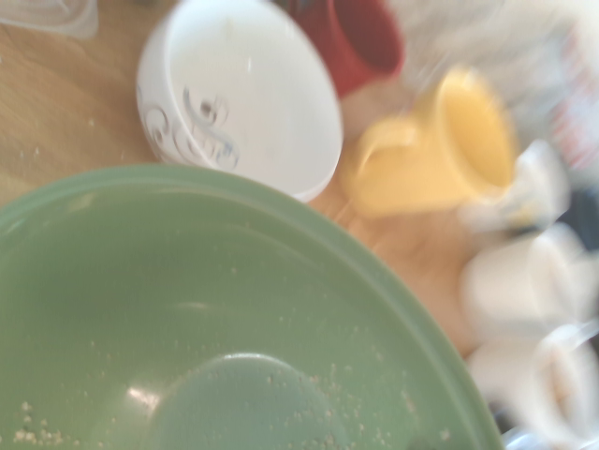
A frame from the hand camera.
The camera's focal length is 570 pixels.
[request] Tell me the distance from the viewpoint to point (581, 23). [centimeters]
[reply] 69.0 centimeters.
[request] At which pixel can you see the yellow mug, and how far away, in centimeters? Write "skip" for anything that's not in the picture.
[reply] (440, 151), 42.5 centimeters
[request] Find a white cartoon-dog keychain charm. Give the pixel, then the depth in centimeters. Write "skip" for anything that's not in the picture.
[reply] skip
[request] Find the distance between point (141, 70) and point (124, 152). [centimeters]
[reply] 5.4 centimeters.
